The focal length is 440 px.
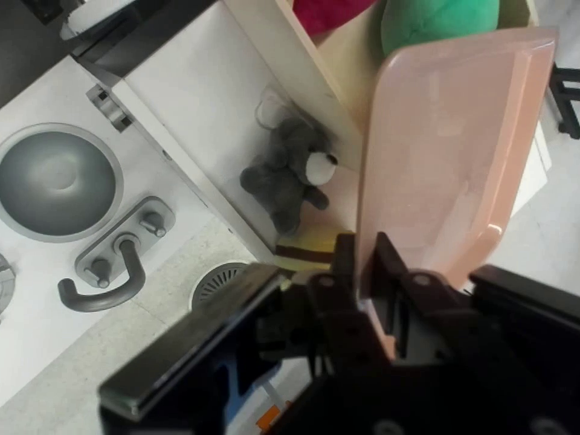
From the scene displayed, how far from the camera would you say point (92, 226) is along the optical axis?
2.004 feet

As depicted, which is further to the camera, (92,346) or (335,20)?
(92,346)

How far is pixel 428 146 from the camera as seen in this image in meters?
0.18

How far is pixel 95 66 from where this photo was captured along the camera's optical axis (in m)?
0.38

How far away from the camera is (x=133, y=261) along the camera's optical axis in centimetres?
56.1

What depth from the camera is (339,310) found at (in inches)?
4.54

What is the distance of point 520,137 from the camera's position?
230 millimetres

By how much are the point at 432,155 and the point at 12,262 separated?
59.0 cm

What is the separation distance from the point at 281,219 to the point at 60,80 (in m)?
0.42

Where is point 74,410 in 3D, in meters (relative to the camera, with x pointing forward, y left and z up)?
(1.208, 0.592, -0.530)

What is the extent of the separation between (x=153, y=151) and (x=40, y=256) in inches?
8.19

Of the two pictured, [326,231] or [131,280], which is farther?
[131,280]

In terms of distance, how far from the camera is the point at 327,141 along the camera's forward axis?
0.27 metres

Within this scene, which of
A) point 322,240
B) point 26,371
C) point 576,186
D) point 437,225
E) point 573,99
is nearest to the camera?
point 437,225

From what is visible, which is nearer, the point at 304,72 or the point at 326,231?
the point at 304,72

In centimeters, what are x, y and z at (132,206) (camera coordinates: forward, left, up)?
(62.5, 22.4, 1.5)

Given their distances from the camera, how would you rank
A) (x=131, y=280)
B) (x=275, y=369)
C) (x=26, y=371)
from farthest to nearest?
(x=26, y=371)
(x=131, y=280)
(x=275, y=369)

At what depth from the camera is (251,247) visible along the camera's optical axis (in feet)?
0.99

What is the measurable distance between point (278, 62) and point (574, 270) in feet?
7.64

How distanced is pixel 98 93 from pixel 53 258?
0.900 ft

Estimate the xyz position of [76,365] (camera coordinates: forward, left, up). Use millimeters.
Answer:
(1171, 568, -395)

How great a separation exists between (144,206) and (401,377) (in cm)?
58.2

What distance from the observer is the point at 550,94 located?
5.346ft
